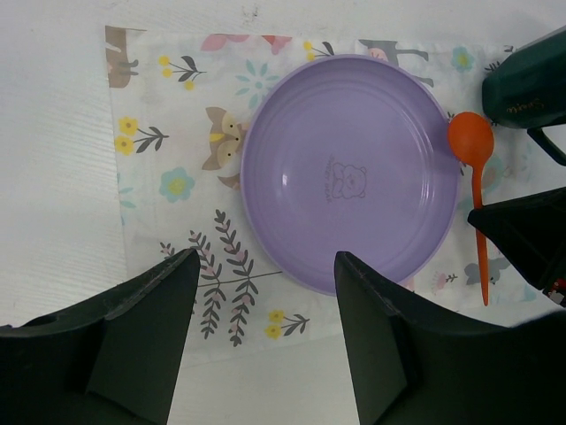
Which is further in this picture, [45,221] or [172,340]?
[45,221]

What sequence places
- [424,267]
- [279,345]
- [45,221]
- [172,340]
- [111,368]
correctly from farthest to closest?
1. [424,267]
2. [279,345]
3. [45,221]
4. [172,340]
5. [111,368]

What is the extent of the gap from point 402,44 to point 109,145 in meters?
0.268

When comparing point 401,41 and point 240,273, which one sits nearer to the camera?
point 240,273

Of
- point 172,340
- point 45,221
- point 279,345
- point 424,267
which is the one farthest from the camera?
point 424,267

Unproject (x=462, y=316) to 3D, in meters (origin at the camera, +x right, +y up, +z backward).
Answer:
(0.042, -0.023, -0.079)

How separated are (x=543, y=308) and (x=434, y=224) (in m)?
0.187

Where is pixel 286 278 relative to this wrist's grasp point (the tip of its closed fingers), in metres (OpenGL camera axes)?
(0.012, -0.034, -0.144)

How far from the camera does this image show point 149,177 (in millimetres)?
262

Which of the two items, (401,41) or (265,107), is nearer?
(265,107)

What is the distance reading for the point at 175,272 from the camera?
4.65 inches

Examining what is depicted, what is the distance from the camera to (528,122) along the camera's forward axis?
30.5 centimetres

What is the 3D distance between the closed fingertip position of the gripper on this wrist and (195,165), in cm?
14.6

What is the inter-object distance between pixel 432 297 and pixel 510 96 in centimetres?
19.6

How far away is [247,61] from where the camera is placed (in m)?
0.277

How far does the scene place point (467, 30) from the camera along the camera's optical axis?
1.089 feet

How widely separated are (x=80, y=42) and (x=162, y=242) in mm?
155

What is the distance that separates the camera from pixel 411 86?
296 millimetres

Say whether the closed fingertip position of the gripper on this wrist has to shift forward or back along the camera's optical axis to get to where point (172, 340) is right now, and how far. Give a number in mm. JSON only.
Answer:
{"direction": "back", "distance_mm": 33}

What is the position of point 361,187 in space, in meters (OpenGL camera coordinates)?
(0.073, 0.027, -0.306)

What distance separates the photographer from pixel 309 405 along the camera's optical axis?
0.308m

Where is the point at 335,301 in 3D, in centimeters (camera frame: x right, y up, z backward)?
(5.1, -7.4, -30.7)

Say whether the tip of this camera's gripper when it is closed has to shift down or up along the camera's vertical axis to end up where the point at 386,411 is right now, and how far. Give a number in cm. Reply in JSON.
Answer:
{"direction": "down", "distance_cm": 2.9}

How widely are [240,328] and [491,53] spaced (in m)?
0.358

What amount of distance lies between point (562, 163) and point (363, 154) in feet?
0.582

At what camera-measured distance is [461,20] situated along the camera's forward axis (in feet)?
1.082

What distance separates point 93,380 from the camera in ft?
0.218
